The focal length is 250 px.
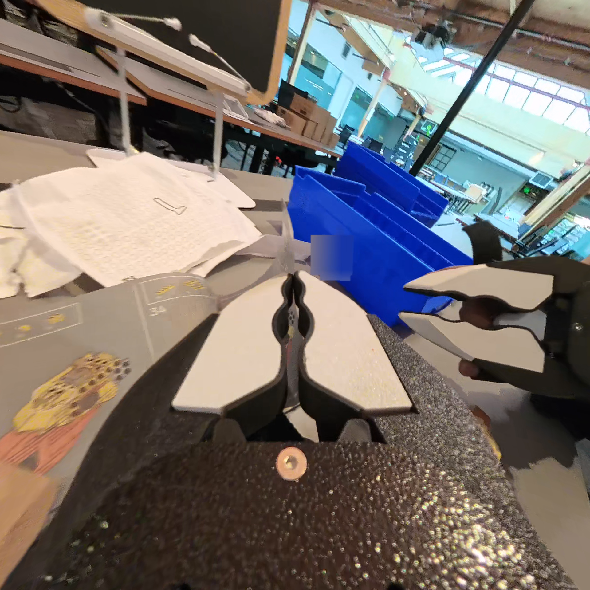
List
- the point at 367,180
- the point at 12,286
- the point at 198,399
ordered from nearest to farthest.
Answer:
the point at 198,399 → the point at 12,286 → the point at 367,180

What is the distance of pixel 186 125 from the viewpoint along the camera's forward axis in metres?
1.48

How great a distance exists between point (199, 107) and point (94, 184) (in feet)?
4.93

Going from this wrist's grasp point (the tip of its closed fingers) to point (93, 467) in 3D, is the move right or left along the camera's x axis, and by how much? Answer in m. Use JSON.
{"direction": "left", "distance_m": 0.041}

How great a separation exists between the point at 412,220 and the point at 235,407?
0.51 meters

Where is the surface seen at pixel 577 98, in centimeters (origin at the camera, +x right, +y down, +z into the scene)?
(488.8, -339.0, 427.7)

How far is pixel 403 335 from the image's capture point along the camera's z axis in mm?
352

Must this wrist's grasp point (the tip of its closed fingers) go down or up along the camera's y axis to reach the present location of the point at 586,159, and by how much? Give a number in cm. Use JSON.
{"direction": "up", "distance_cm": 246.7}

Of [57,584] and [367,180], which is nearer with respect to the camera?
[57,584]

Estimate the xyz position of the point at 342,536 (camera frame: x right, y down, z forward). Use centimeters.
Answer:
(0.8, 3.9, 4.0)

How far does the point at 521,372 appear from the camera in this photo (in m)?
0.17

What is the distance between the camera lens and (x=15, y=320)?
16.1 centimetres

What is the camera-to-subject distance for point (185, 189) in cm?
30.4

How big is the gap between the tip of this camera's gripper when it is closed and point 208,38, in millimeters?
437

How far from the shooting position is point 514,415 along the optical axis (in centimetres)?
31.7

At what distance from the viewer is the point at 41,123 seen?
2.07 metres

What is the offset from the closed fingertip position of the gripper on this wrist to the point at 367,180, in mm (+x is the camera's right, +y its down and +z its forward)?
(205, -312, 558)

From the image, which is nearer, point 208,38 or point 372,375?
point 372,375

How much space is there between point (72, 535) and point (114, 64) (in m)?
2.15

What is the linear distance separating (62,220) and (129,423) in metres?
0.26

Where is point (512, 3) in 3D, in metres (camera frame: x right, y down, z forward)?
(3.040, -4.069, 3.456)

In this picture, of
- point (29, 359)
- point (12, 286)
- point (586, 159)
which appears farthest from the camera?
point (586, 159)

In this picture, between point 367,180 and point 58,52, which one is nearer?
point 367,180

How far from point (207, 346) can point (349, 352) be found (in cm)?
4.6

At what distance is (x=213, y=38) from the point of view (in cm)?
36.1

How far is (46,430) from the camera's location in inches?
5.13

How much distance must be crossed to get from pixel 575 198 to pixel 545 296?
5.68m
